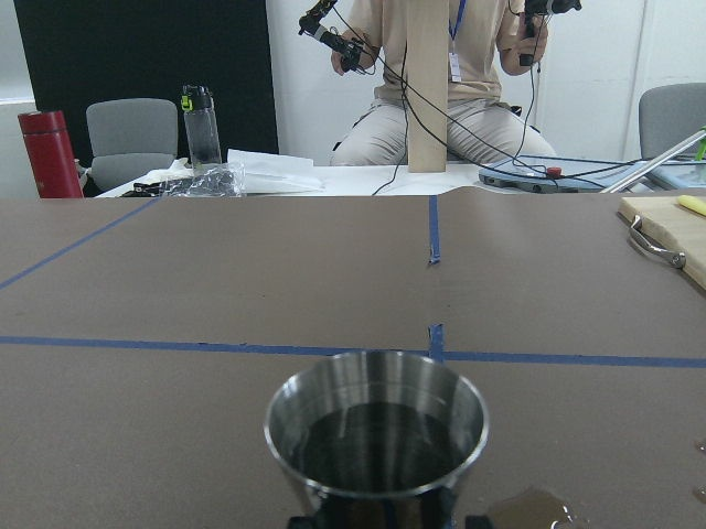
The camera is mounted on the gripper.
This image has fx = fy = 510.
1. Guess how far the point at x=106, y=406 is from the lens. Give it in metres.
approximately 0.307 metres
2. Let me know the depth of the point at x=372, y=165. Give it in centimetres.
approximately 146.1 centimetres
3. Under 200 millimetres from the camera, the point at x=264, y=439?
no
